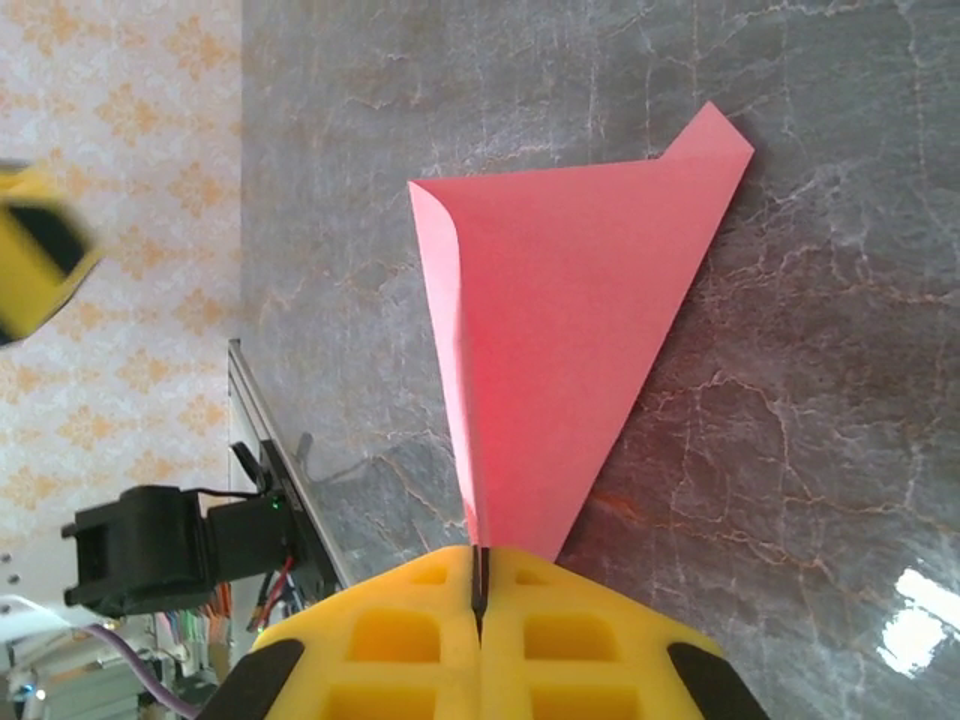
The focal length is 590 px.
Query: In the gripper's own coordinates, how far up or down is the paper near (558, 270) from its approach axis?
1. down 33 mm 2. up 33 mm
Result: 2. up 33 mm
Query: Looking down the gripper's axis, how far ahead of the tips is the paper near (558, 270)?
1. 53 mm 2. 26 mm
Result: 1. 53 mm
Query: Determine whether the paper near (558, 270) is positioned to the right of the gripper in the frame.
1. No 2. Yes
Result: 2. Yes
